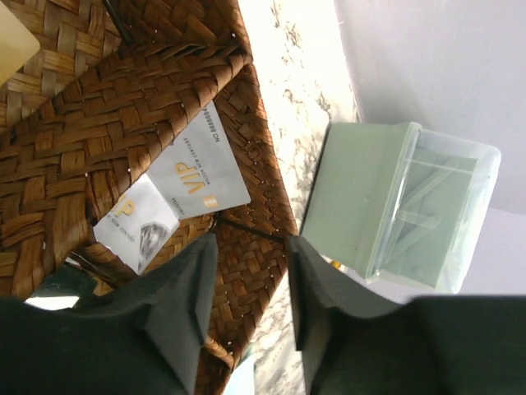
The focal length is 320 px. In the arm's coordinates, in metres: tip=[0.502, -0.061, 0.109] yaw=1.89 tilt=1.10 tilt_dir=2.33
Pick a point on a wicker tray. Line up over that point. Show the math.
Wicker tray: pixel (76, 32)
Going straight down, the gripper lands at: (132, 202)
Gap right in the picture ≈ -0.004 m
Gap up in the picture ≈ 0.087 m
Picture right, in the arm's axes = (cos(yaw), sin(yaw)) = (cos(1.89), sin(1.89)) = (-0.314, 0.949)
Picture up, in the arm's axes = (-sin(yaw), cos(yaw)) = (-0.949, -0.314)
Move = gap right × picture right + gap up × picture up = -0.004 × (-0.314, 0.949) + 0.087 × (-0.949, -0.314) = (-0.081, -0.031) m
Target = tip + move = (0.502, -0.061) + (-0.081, -0.031) = (0.421, -0.092) m
Length of the move = √((-0.081)² + (-0.031)²) = 0.087 m
Lined up already (within 0.02 m)? 0.087 ≥ 0.02, so no
